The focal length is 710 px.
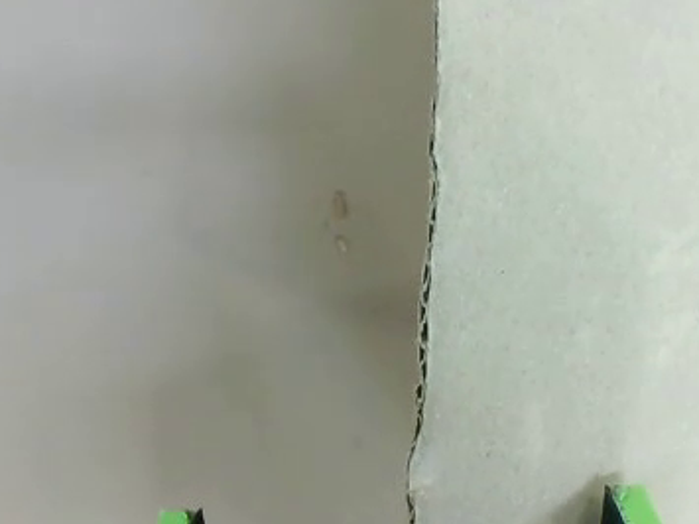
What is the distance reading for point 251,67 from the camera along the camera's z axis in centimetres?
25.4

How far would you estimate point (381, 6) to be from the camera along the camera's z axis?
0.26 meters

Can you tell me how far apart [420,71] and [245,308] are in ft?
0.36

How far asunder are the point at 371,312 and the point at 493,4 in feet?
0.51

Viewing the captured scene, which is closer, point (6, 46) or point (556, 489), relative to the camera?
point (556, 489)

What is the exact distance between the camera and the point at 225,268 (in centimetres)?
25.8

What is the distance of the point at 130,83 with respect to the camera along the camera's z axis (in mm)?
250

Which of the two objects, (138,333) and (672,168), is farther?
(138,333)

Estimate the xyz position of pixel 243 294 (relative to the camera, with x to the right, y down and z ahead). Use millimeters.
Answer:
(-39, 12, 260)

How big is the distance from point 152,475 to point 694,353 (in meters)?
0.20

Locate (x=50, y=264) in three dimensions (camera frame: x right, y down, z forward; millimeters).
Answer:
(-112, 0, 251)

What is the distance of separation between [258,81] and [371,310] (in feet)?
0.31

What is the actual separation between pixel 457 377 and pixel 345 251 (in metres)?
0.14

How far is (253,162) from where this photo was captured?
257mm

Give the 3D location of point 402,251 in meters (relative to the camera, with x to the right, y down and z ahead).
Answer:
(0.020, -0.004, 0.265)

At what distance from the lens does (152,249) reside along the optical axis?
255mm

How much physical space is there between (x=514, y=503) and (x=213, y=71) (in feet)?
0.61

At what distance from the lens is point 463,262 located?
131 mm

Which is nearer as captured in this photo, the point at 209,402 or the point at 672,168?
the point at 672,168

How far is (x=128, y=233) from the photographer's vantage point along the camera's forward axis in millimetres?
254

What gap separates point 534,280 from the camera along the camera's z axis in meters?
0.13
